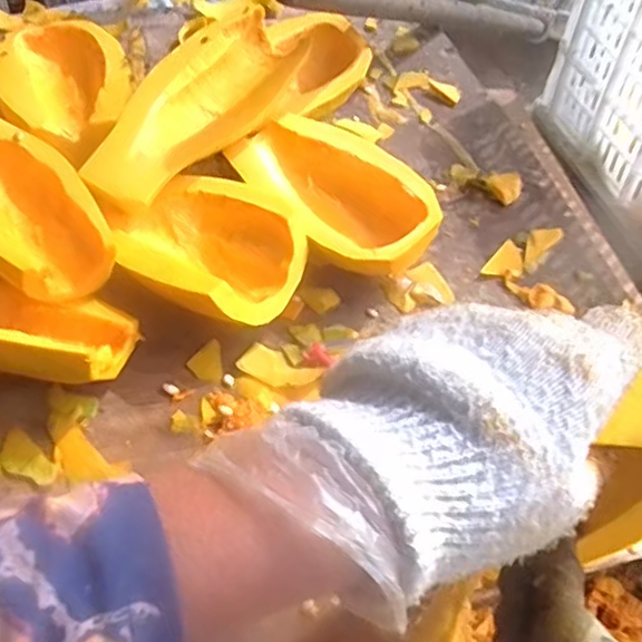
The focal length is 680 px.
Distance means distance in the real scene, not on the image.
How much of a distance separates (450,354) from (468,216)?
0.458 meters

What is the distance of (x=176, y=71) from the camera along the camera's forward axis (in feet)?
2.089

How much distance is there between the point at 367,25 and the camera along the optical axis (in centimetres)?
88.4

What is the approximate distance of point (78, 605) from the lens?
0.177 meters

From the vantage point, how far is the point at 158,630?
18.4 cm

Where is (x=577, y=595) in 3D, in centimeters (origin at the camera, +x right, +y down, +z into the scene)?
(12.0, 12.8, 32.0)

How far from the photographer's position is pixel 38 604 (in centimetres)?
17.4

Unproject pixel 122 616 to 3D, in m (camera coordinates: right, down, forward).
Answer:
(-0.052, 0.077, 0.179)

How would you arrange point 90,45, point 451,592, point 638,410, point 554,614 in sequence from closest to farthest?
point 638,410
point 554,614
point 451,592
point 90,45

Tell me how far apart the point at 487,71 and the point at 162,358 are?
48.18 inches

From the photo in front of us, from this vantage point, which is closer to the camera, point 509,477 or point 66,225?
point 509,477

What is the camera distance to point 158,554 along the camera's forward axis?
0.611 ft

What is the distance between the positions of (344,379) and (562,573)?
0.172 metres

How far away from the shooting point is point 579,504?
21.6cm

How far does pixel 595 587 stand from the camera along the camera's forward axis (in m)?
0.687

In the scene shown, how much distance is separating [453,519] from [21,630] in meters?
0.119

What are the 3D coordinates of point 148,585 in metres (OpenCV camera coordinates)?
(-0.046, 0.071, 0.183)

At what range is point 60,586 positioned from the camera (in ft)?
0.583

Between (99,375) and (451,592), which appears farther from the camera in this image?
(99,375)

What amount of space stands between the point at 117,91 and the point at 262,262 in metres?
0.237

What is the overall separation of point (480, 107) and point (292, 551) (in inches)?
26.58

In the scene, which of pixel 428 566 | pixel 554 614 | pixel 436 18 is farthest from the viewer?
pixel 436 18

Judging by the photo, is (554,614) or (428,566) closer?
(428,566)
